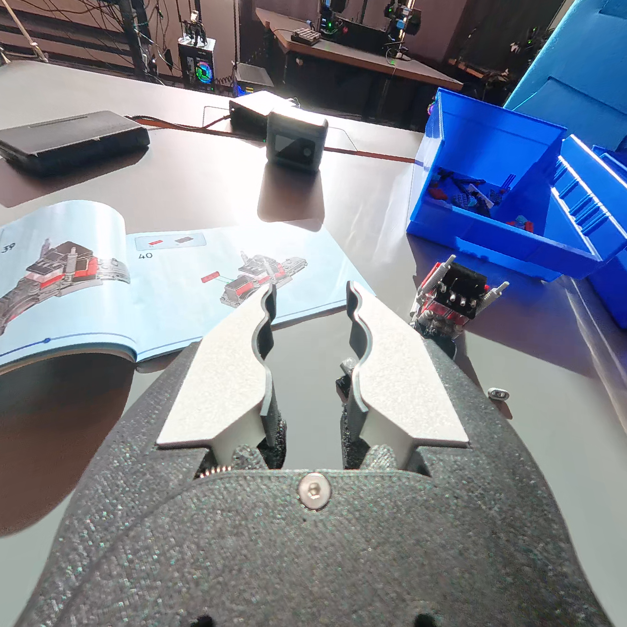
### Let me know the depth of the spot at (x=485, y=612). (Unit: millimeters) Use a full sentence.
From where the picture was taken, the spot at (x=485, y=612) is about 37 millimeters away.

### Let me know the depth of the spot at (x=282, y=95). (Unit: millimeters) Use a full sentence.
From where the picture was taken, the spot at (x=282, y=95) is about 1884 millimeters away.

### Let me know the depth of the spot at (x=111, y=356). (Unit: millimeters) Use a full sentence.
From where the picture was taken, the spot at (x=111, y=356) is about 167 millimeters away.

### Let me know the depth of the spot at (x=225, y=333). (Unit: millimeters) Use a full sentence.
From where the picture was taken, the spot at (x=225, y=333) is about 97 millimeters away.

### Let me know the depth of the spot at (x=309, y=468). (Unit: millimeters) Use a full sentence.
From where the picture was taken, the spot at (x=309, y=468) is about 152 millimeters away.

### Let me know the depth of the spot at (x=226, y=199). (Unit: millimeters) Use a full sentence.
From where the picture was taken, the spot at (x=226, y=199) is about 296 millimeters away.

